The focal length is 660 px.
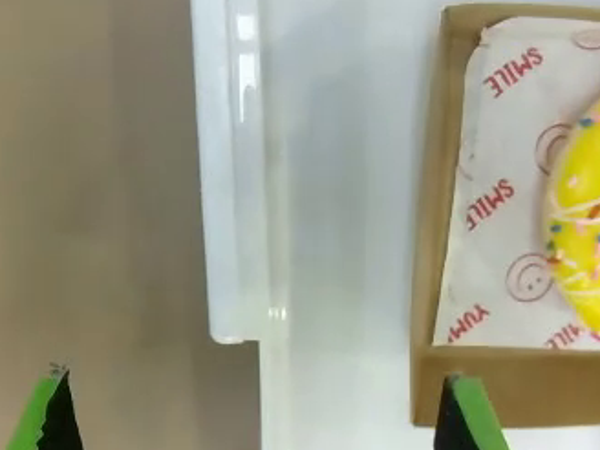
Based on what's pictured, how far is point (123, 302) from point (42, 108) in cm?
7.9

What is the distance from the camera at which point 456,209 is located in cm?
22.0

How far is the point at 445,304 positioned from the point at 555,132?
0.071 m

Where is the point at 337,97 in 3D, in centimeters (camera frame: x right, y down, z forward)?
(1.2, -4.1, 21.0)

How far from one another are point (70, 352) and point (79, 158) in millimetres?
82

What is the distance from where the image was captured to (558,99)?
8.17 inches

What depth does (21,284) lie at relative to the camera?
0.245 metres

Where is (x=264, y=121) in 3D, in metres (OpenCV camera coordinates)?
(-0.011, -0.033, 0.212)

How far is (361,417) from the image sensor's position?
251mm

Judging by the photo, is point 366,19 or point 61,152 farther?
point 61,152

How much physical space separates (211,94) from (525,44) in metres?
0.101

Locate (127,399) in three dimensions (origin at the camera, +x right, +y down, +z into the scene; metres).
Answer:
(-0.070, 0.073, 0.262)

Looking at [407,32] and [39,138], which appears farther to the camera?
[39,138]

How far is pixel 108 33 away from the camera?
212 millimetres

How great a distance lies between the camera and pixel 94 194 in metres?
0.232

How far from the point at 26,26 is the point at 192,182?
81 millimetres

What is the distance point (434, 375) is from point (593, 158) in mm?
94

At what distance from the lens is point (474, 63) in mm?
201

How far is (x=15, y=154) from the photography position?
0.227 m

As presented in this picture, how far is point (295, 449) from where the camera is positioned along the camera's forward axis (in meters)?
0.256
